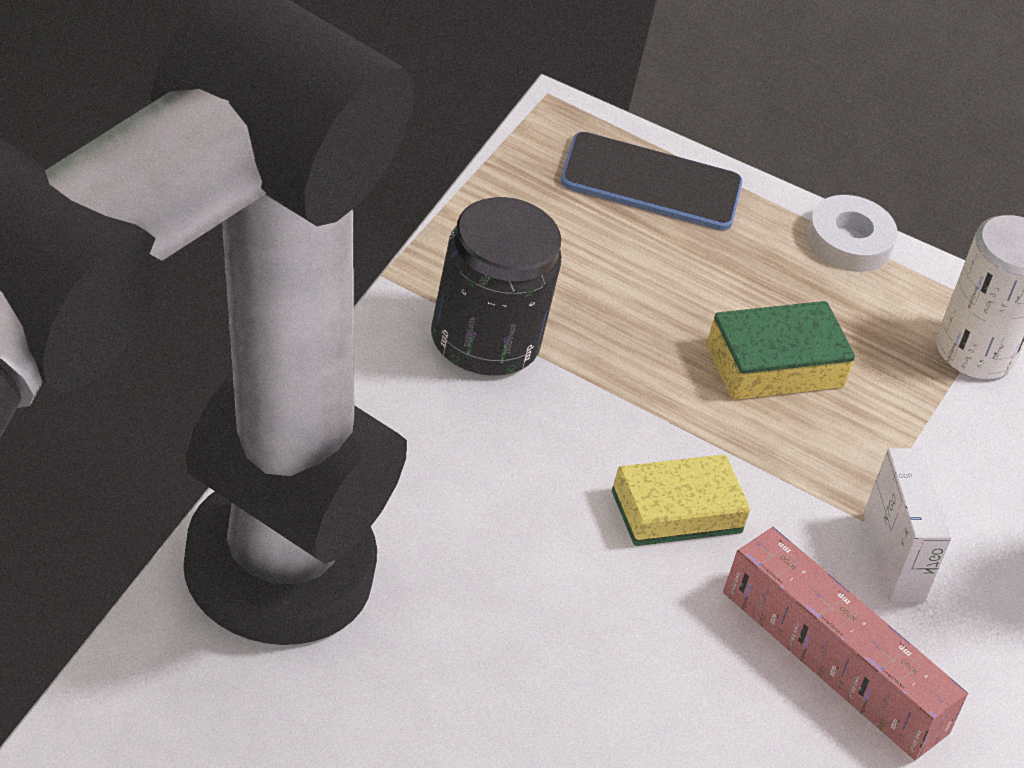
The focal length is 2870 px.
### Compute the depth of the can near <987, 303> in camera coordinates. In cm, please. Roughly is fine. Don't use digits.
two hundred twenty centimetres

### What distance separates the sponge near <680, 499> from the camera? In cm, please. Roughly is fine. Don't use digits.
two hundred eight centimetres

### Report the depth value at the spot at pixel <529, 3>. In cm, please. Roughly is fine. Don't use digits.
three hundred fifty centimetres

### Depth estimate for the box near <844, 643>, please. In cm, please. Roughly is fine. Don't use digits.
one hundred ninety-eight centimetres

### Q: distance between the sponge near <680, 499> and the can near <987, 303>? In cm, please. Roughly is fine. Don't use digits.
thirty-one centimetres

